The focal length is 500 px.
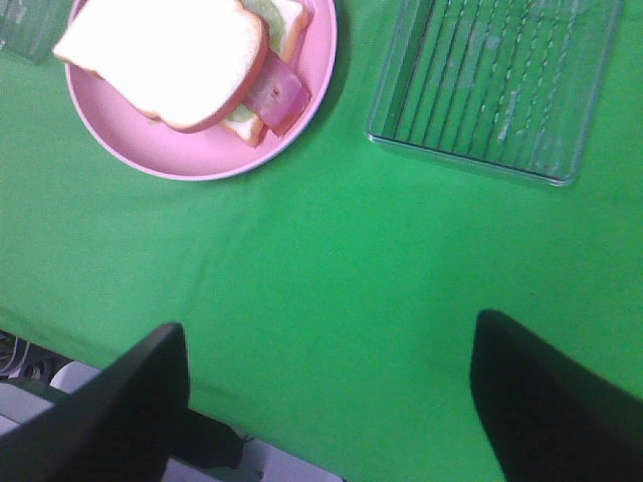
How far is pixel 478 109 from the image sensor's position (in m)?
0.36

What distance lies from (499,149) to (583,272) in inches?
3.98

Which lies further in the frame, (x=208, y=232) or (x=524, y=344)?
(x=208, y=232)

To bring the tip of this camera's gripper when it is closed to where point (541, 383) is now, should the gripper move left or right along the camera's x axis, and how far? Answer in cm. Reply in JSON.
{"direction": "right", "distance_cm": 3.8}

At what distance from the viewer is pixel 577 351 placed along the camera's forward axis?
1.109 ft

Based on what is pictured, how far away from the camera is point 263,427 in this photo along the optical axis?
36.3 cm

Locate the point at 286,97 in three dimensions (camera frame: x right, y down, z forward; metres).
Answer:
(-0.025, -0.091, 0.365)

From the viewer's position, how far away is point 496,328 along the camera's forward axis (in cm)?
10.8

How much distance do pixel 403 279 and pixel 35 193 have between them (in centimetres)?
30.2

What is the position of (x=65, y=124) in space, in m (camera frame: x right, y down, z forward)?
(-0.209, -0.081, 0.413)

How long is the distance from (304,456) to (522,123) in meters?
0.28

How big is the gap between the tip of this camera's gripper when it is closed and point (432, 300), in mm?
249

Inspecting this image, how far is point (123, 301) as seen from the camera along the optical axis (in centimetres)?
38.9

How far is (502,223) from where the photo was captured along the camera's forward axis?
35.4 centimetres

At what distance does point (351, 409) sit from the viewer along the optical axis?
0.35 meters

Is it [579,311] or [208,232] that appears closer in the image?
[579,311]

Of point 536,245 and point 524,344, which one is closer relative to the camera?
point 524,344

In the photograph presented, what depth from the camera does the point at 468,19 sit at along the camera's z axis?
373 millimetres

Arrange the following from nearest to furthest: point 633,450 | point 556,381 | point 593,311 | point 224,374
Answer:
1. point 633,450
2. point 556,381
3. point 593,311
4. point 224,374

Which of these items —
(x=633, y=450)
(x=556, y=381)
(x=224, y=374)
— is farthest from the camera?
(x=224, y=374)

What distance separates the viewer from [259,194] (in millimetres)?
382

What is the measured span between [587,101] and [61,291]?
0.42 metres

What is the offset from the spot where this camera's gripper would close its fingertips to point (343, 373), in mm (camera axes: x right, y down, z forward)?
(15, 76, 239)

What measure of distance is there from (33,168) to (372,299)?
11.57 inches

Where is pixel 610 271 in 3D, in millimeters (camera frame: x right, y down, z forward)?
(194, 32, 341)

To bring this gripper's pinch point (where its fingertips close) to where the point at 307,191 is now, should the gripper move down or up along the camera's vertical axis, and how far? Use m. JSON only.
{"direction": "up", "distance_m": 0.056}

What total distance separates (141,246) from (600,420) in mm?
366
